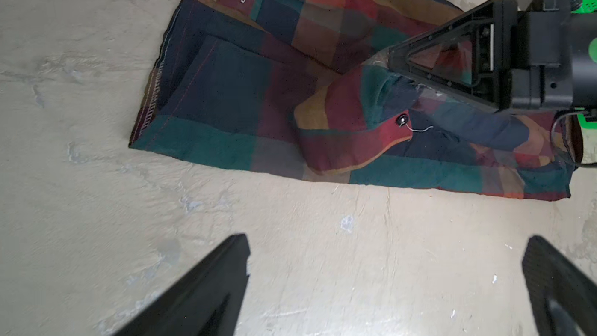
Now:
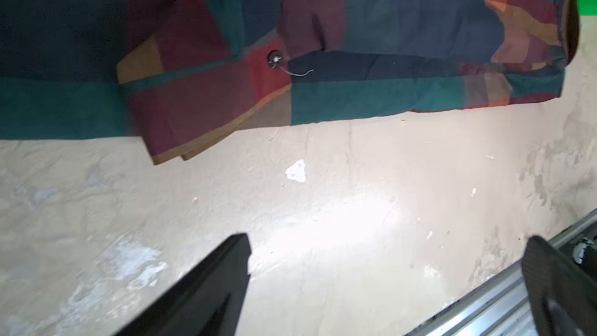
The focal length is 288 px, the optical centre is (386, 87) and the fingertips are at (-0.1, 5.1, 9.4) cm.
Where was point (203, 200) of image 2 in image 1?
[282, 231]
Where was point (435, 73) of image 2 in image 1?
[456, 160]
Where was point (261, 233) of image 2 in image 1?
[316, 269]
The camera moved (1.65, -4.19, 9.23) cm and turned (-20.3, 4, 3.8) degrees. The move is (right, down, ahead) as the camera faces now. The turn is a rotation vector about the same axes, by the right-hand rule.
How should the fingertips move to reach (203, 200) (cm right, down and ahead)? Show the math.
In image 1: (282, 231)
Lens distortion: small
Corrected for the turn = (282, 231) rotated by (20.3, -4, -3.8) degrees = (277, 127)
Shift in x = 277 - 203 = 74 px
Pixels from centre = 277 - 386 = -109 px
Depth = (focal length · move right - pixels from centre · move ahead) / shift = (288 · 1.65 - (-109) · 9.23) / 74 = (475.2 - (-1006.07)) / 74 = 1481.27 / 74 = 20.0 cm
Right of the camera ≈ -12.7 cm
Down from the camera ≈ 7.4 cm
From the fingertips = (right, down, depth) - fingertips = (-12.7, 7.4, 20.0) - (-0.1, 5.1, 9.4) = (-12.6, 2.3, 10.6) cm
Between the fingers? no
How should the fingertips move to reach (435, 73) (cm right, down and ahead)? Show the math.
In image 1: (456, 160)
Lens distortion: small, but non-square pixels can throw off triangulation
Estimated depth ≈ 30.5 cm
Right of the camera = (x - centre x) · depth / focal length = (435 - 386) · 30.5 / 288 = 5.2 cm
Down from the camera = (y - centre y) · depth / focal length = (73 - 87) · 30.5 / 288 = -1.5 cm
From the fingertips = (right, down, depth) - fingertips = (5.2, -1.5, 30.5) - (-0.1, 5.1, 9.4) = (5.3, -6.6, 21.1) cm
Between the fingers? no
